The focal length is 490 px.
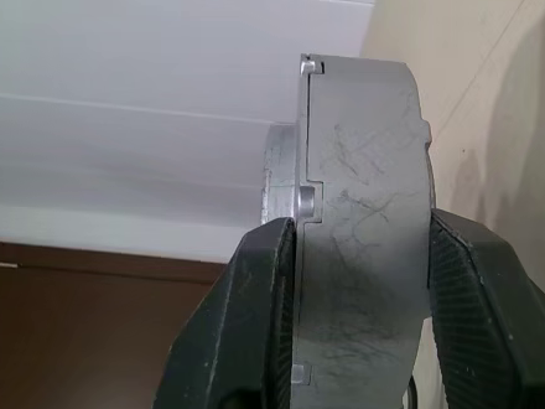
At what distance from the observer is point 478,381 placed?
2.65 inches

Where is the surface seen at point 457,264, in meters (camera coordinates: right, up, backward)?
(0.029, -0.010, -0.076)

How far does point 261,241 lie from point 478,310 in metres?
0.036

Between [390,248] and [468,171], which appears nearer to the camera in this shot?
[390,248]

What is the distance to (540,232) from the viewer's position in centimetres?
17.6

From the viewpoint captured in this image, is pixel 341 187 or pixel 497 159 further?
pixel 497 159

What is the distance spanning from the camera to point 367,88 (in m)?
0.105

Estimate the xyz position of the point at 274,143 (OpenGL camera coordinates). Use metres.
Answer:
(0.001, 0.016, -0.126)

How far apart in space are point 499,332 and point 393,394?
5.1cm

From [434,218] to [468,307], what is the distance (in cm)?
2.3

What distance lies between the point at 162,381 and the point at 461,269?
0.046 meters

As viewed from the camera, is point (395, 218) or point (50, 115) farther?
point (50, 115)

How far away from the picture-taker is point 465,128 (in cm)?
27.3

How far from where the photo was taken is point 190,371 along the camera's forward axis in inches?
2.51

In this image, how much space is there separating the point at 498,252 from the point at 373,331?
0.033 meters

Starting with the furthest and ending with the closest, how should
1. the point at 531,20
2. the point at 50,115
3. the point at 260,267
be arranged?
the point at 50,115 > the point at 531,20 > the point at 260,267

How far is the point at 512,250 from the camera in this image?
0.240 feet

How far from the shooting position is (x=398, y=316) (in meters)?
0.095

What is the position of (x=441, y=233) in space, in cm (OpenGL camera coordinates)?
(3.0, -0.5, -8.4)

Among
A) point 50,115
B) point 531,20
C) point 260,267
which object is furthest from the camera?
point 50,115

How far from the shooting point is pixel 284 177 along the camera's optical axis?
0.379ft

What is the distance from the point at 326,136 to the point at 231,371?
53mm

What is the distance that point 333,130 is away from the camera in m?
0.099
